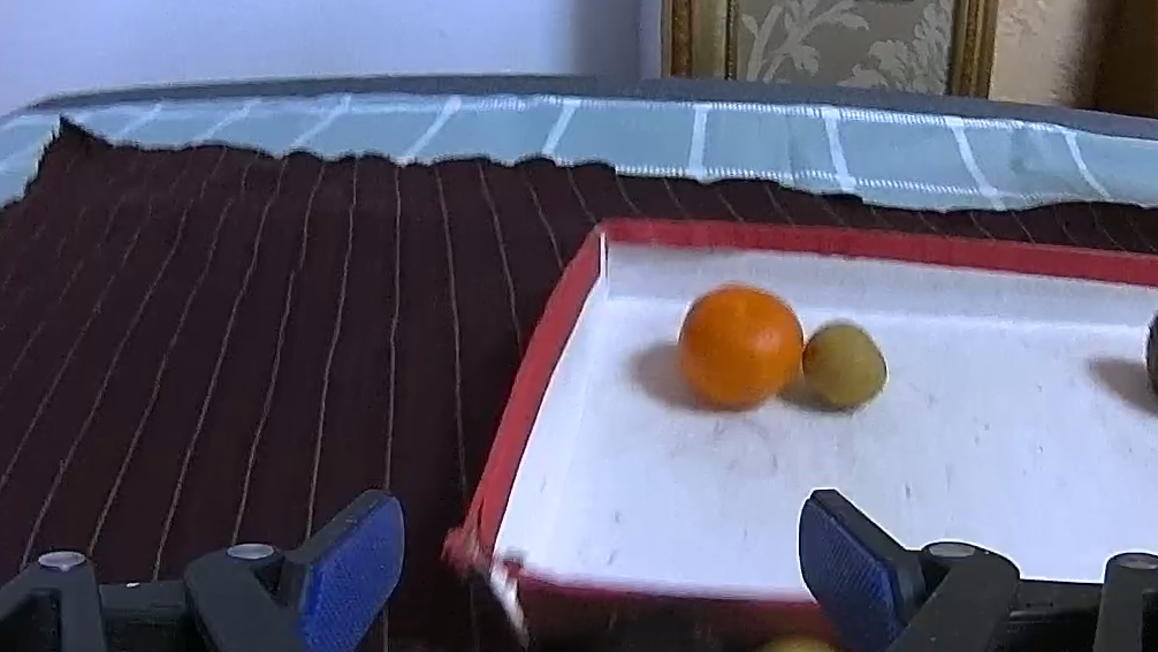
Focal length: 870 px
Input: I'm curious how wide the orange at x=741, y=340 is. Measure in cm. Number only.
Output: 4.2
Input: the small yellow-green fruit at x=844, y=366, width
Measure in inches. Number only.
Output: 1.2
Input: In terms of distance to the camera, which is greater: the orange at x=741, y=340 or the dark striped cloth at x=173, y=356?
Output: dark striped cloth
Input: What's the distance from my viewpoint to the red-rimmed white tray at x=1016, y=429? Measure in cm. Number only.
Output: 27.8
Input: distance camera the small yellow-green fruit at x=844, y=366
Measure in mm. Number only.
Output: 284
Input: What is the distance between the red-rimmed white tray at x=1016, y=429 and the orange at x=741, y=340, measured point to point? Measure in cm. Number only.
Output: 10.6
